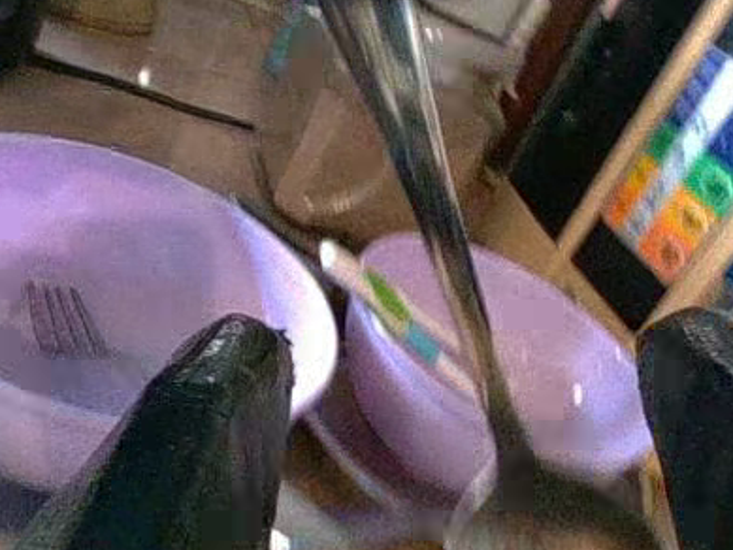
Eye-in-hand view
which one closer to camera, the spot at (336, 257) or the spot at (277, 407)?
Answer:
the spot at (277, 407)
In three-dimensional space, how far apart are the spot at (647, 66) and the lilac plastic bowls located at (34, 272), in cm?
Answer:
around 32.1 cm
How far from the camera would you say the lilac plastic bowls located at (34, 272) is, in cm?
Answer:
around 26.4 cm
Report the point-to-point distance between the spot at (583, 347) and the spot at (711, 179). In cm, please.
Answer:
around 10.0 cm
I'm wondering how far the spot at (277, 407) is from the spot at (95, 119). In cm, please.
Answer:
around 42.9 cm
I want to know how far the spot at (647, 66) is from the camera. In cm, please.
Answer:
around 40.5 cm
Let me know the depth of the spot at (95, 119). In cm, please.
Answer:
around 47.8 cm
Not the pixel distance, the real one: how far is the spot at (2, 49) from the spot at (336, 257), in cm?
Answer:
around 26.7 cm
